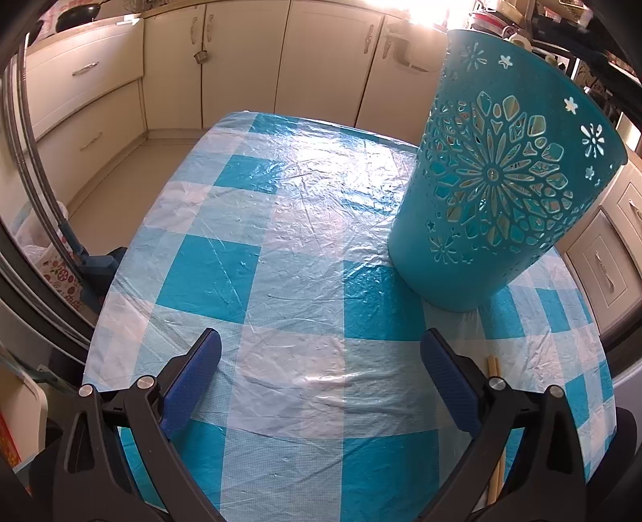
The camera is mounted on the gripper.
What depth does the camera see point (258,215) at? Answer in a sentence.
Relative to the camera, point (258,215) sits at a depth of 17.7 centimeters.

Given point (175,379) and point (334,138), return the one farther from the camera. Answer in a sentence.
Comparing point (334,138) and point (175,379), the more distant object is point (334,138).

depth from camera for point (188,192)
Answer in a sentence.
The estimated depth of point (188,192) from the camera is 17.8 centimeters.

